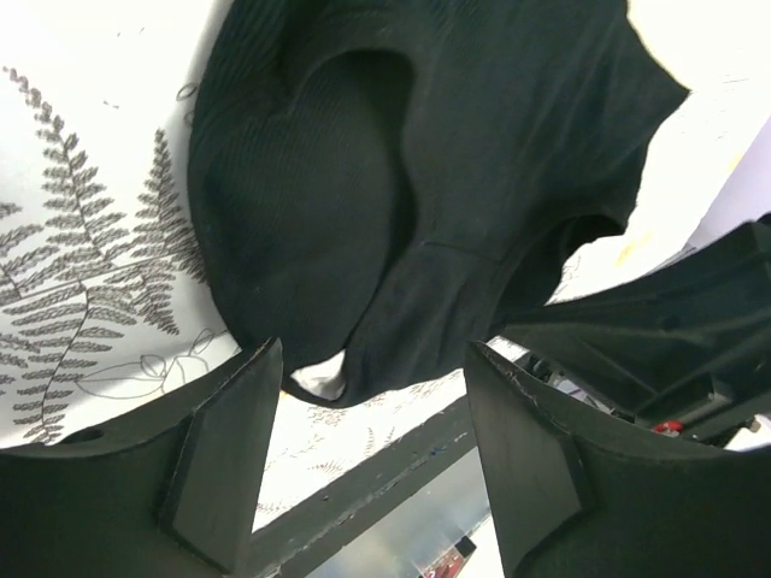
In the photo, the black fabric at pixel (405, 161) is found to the right of the gripper.
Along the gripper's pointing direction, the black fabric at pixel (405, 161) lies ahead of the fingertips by 5 centimetres.
